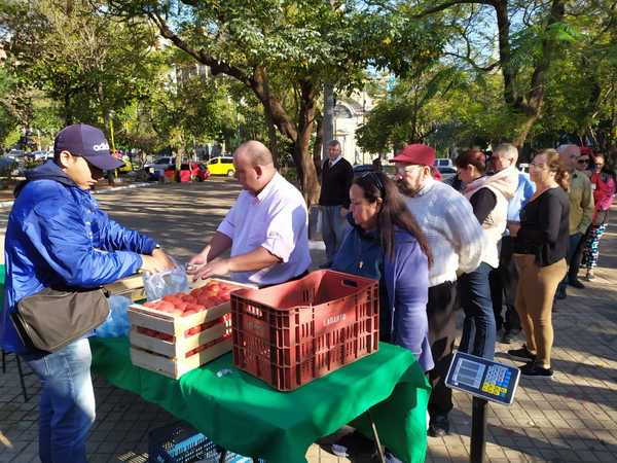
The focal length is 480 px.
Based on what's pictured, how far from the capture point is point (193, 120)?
30.7 metres

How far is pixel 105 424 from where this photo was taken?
350 centimetres

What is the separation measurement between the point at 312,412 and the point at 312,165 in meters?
9.22

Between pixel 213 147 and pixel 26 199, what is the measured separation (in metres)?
62.2

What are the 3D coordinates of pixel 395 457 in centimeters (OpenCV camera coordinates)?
(52, 134, 286)

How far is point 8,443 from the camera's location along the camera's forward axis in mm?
3279

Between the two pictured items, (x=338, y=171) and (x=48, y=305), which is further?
(x=338, y=171)

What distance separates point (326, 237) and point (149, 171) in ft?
83.1

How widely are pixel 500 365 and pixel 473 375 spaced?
4.7 inches

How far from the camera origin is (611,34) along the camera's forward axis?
7207 mm

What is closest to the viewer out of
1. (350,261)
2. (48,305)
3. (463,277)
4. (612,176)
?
(48,305)

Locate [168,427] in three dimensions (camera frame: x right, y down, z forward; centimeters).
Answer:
(-77, 107, 263)

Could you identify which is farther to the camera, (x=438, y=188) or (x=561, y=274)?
(x=561, y=274)

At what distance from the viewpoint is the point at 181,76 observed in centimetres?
3256

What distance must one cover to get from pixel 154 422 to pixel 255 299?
2046 mm

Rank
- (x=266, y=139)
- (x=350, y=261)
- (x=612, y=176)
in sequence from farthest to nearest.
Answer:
(x=266, y=139), (x=612, y=176), (x=350, y=261)

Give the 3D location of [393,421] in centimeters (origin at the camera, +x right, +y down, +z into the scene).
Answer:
(46, 102, 260)

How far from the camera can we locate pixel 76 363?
7.73 ft

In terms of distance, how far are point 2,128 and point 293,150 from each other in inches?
1006

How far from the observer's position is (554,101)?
51.6ft

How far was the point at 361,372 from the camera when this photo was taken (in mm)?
2129

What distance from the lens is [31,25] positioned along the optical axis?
20812 mm

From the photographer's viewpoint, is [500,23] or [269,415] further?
[500,23]
